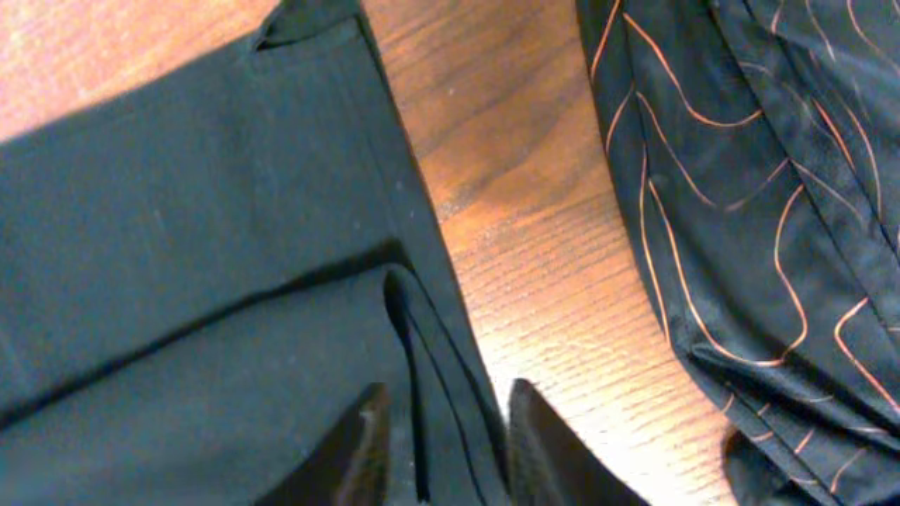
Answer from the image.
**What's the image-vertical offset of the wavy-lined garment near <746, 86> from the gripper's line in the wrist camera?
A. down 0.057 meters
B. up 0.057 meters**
B.

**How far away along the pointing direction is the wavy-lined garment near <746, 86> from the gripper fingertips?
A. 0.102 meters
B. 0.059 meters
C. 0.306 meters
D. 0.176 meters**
A.

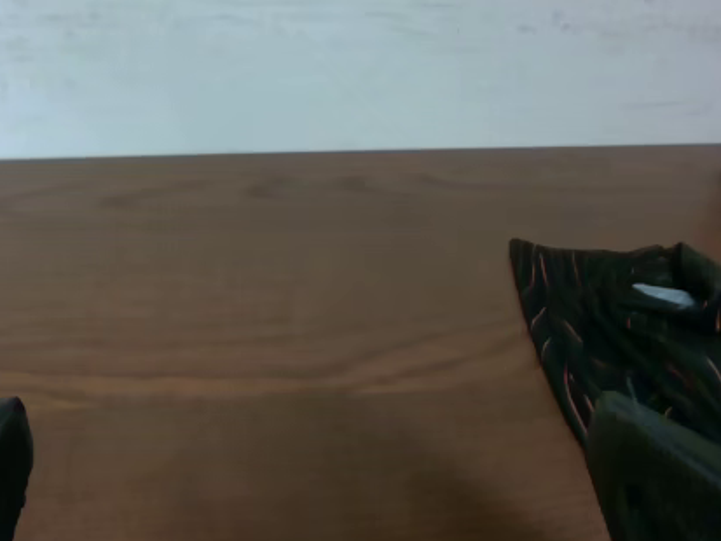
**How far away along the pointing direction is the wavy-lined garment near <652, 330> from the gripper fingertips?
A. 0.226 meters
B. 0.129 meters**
A.

